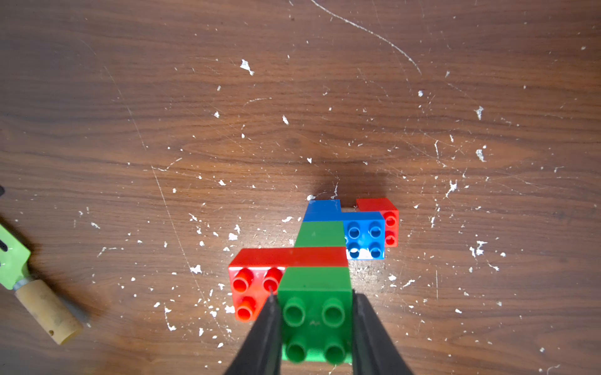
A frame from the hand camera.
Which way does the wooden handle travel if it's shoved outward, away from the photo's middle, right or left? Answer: left
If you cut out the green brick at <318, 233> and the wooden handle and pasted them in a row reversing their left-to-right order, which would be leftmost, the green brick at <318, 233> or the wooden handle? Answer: the green brick
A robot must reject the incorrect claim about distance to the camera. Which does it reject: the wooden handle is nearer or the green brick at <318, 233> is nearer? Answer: the wooden handle is nearer
